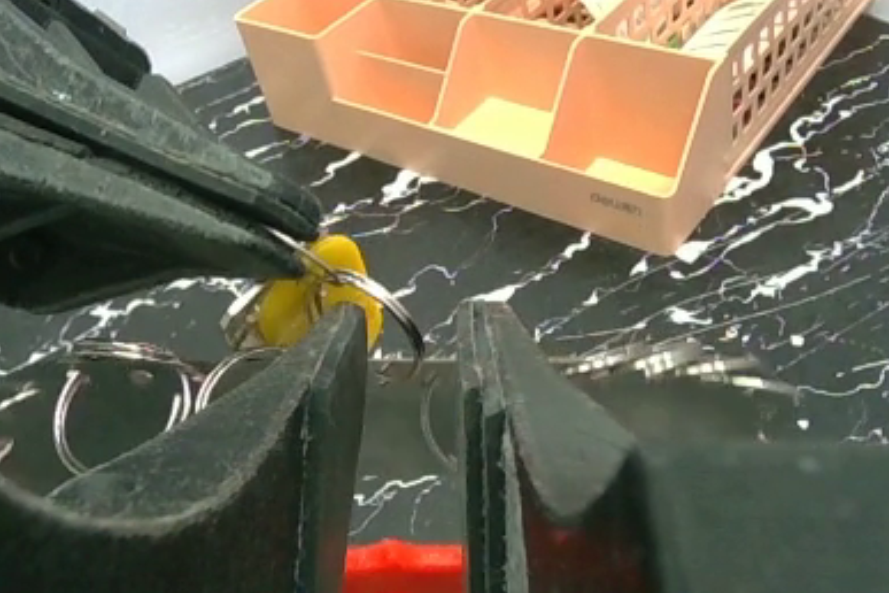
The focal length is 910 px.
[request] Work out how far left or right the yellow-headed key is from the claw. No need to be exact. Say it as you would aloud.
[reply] Two centimetres to the left.
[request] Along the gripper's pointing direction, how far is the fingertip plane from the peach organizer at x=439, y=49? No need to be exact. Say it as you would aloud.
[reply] Thirty-seven centimetres.
